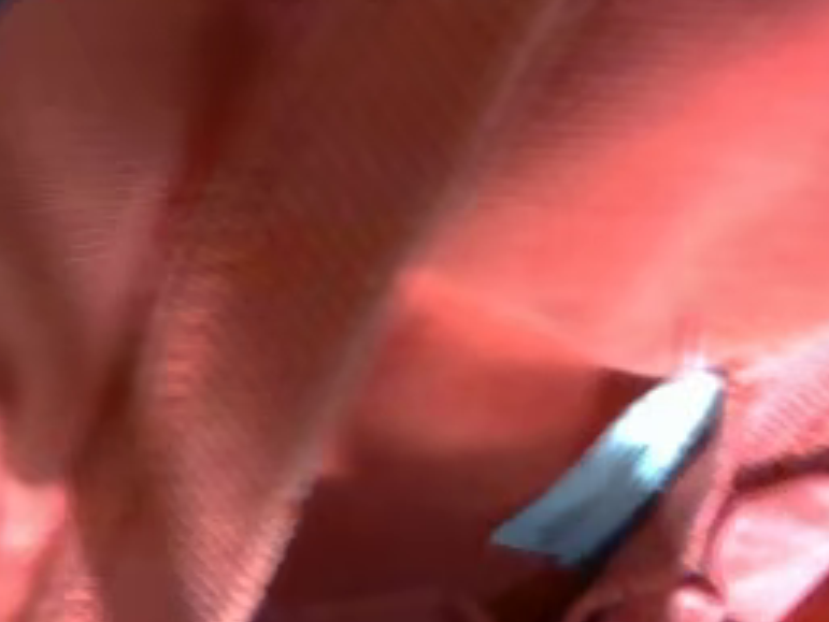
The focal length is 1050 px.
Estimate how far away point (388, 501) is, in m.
0.118
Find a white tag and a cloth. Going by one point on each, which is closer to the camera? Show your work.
White tag: pixel (569, 523), depth ≈ 12.4 cm
Cloth: pixel (517, 162), depth ≈ 8.0 cm
Depths: 8.0 < 12.4
Answer: cloth
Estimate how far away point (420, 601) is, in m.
0.130
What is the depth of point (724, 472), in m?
0.119
